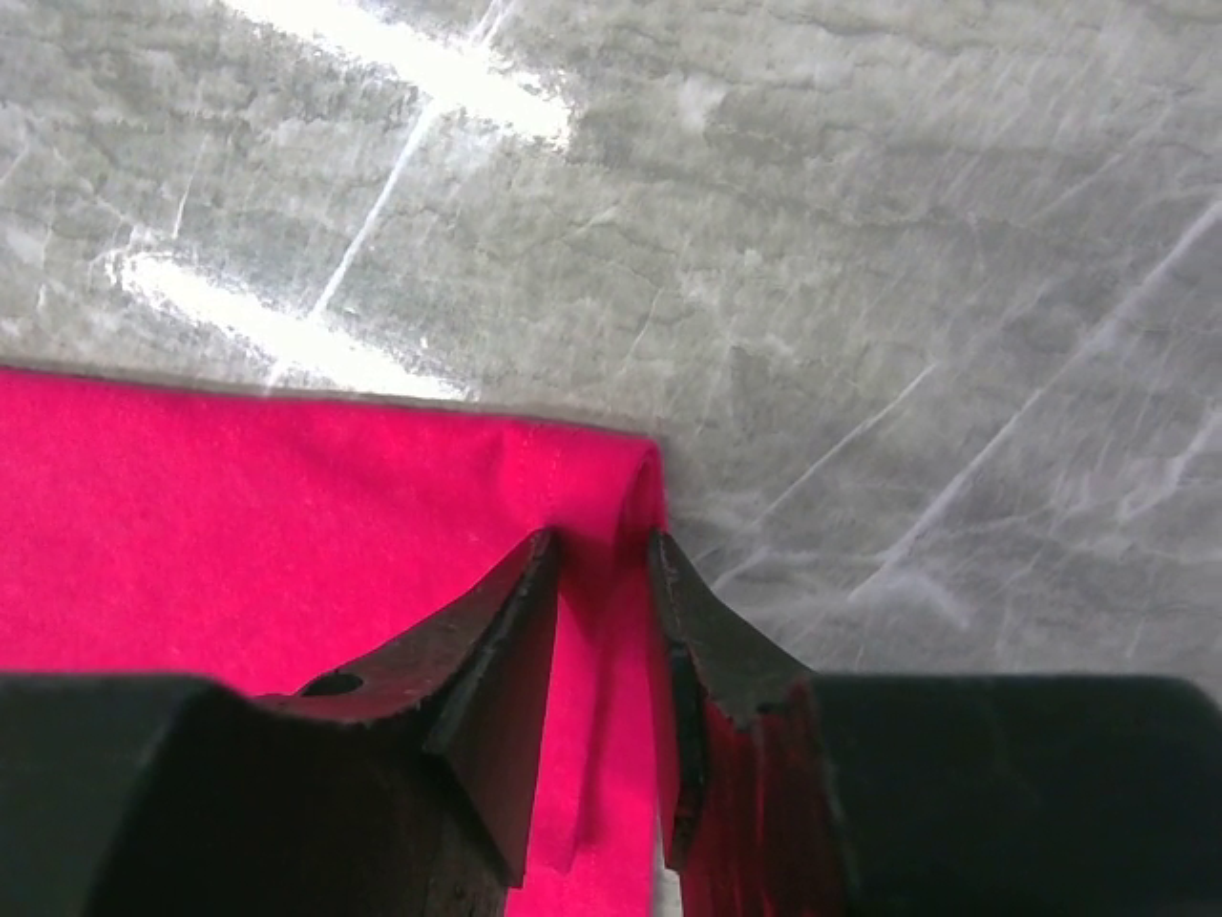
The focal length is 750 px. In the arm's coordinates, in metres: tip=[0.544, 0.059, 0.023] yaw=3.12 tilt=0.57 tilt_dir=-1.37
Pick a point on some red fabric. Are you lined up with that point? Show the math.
Red fabric: pixel (249, 543)
Spot straight below the gripper: (599, 548)
Offset right in the picture: about -0.079 m
Offset up in the picture: about -0.006 m
Picture right, in the arm's axes = (cos(yaw), sin(yaw)) = (cos(3.12), sin(3.12)) = (-1.000, 0.022)
Picture up, in the arm's axes = (-sin(yaw), cos(yaw)) = (-0.022, -1.000)
Move = offset right * picture right + offset up * picture up = -0.079 * (-1.000, 0.022) + (-0.006) * (-0.022, -1.000) = (0.079, 0.004) m
New position = tip + move = (0.544, 0.059) + (0.079, 0.004) = (0.623, 0.063) m
Length of the move = sqrt(0.079^2 + 0.004^2) = 0.079 m
Lined up (within 0.02 m)? 0.079 >= 0.02, so no
